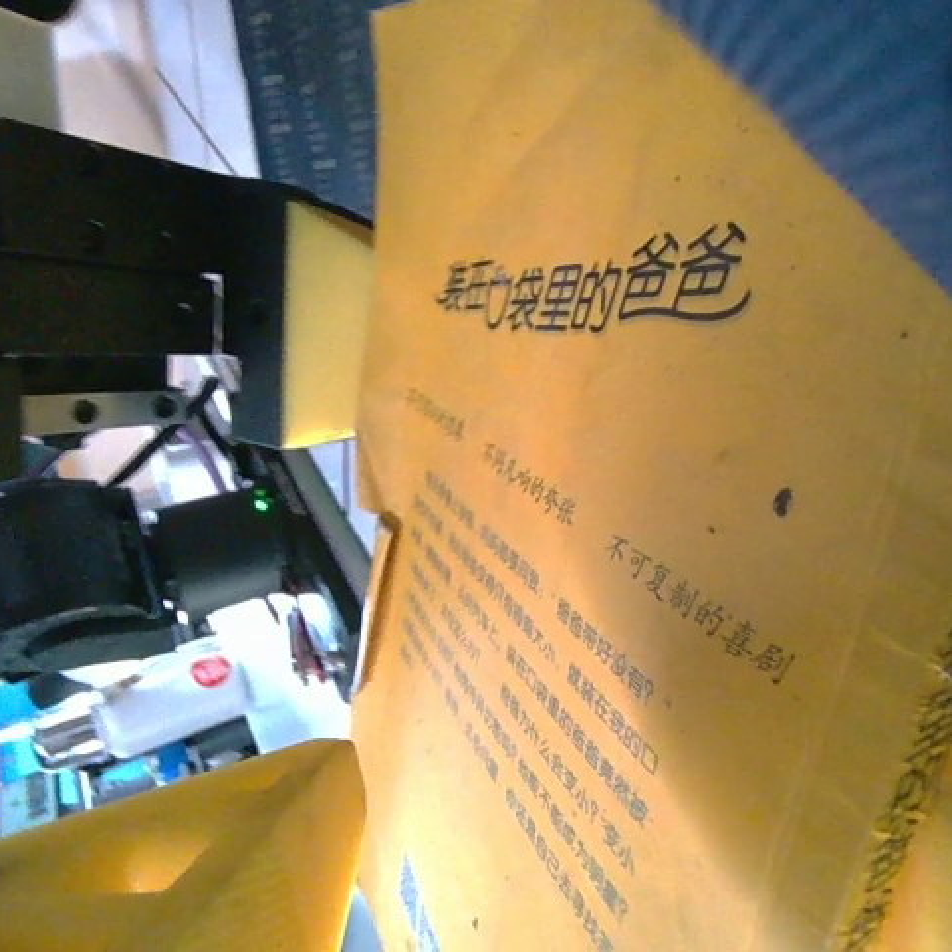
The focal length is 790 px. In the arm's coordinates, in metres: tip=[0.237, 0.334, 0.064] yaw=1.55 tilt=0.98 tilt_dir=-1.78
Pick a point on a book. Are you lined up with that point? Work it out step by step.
Book: at (685, 558)
Spot straight below the gripper: (641, 754)
Gap right in the image ≈ 0.000 m
Gap up in the image ≈ 0.025 m
Image right, in the arm's axes = (cos(yaw), sin(yaw)) = (cos(1.55), sin(1.55)) = (0.021, 1.000)
Image up, in the arm's axes = (-sin(yaw), cos(yaw)) = (-1.000, 0.021)
Move = gap right · image right + gap up · image up = 0.000 · (0.021, 1.000) + 0.025 · (-1.000, 0.021) = (-0.025, 0.001) m
Target = tip + move = (0.237, 0.334) + (-0.025, 0.001) = (0.212, 0.335) m
Length of the move = √((-0.025)² + 0.001²) = 0.025 m
Lined up (within 0.02 m)? 0.025 ≥ 0.02, so no
